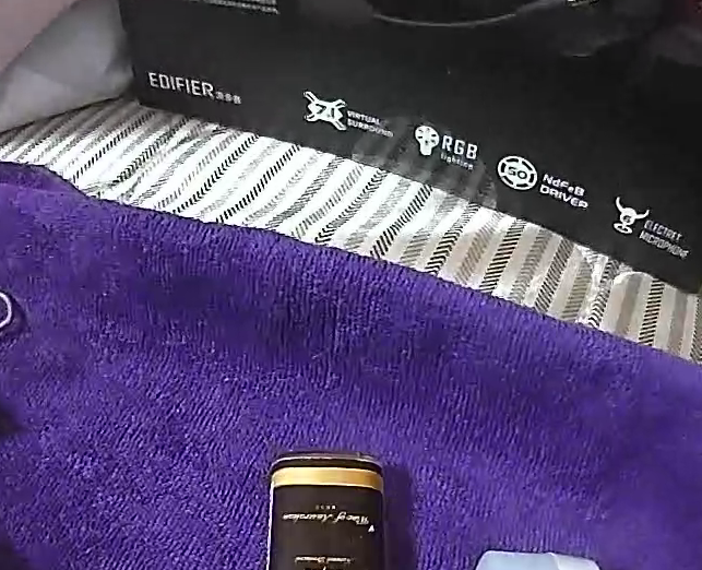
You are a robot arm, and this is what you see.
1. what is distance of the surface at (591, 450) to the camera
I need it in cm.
Around 12.7 cm
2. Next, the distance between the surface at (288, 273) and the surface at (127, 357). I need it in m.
Around 0.049 m
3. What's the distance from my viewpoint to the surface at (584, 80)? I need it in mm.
Around 164 mm
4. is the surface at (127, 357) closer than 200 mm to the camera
Yep
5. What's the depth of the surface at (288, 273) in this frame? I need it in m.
Around 0.138 m
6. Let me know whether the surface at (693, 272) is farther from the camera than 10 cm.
Yep
